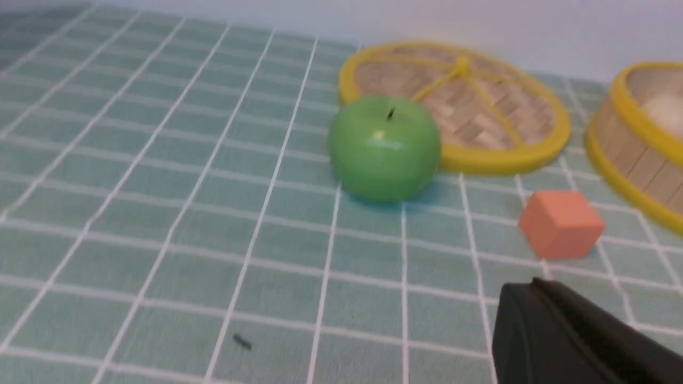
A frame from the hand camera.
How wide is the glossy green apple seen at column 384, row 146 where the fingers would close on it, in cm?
Best guess: 7.4 centimetres.
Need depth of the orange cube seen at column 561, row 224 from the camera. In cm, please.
Depth: 30.7 centimetres.
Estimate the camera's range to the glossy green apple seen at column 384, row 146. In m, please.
The glossy green apple seen at column 384, row 146 sits about 0.300 metres away.
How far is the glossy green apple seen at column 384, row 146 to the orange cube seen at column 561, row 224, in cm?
Estimated: 12.3 centimetres.
